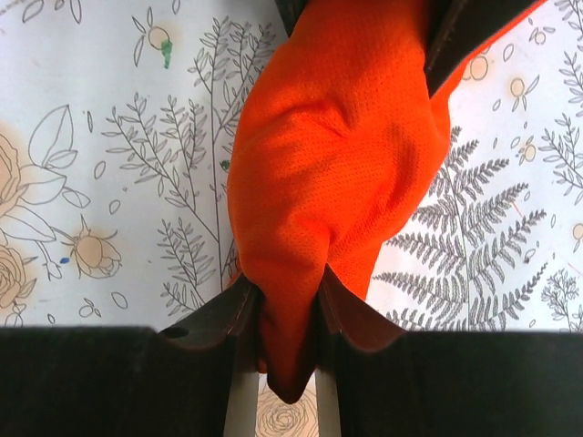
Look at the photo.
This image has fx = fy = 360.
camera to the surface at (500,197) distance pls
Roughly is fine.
Around 183 mm.
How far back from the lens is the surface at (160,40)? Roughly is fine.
That's 141 mm.
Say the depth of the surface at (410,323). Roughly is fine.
Roughly 181 mm from the viewpoint.
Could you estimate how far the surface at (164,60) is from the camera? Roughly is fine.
It's roughly 142 mm from the lens.
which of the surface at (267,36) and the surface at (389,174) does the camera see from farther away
I'd go with the surface at (267,36).
